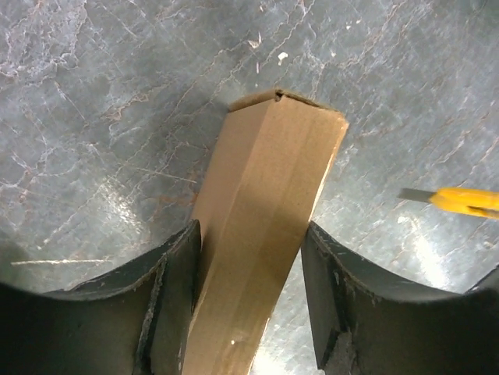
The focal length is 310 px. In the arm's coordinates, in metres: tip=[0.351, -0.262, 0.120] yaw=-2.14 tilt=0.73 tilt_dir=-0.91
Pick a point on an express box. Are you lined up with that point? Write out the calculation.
Express box: pixel (266, 204)
Spot straight below the gripper: (249, 228)
Gap right in the picture: about 0.000 m
Gap up in the picture: about 0.018 m
Picture right, in the arm's axes = (cos(yaw), sin(yaw)) = (cos(-2.14), sin(-2.14)) = (-0.539, -0.842)
Picture up, in the arm's axes = (-sin(yaw), cos(yaw)) = (0.842, -0.539)
Move = gap right * picture right + gap up * picture up = 0.000 * (-0.539, -0.842) + 0.018 * (0.842, -0.539) = (0.015, -0.010) m
Target = tip + move = (0.351, -0.262) + (0.015, -0.010) = (0.366, -0.272) m
Distance to move = sqrt(0.015^2 + (-0.010)^2) = 0.018 m
Lined up (within 0.02 m)? 0.018 < 0.02, so yes
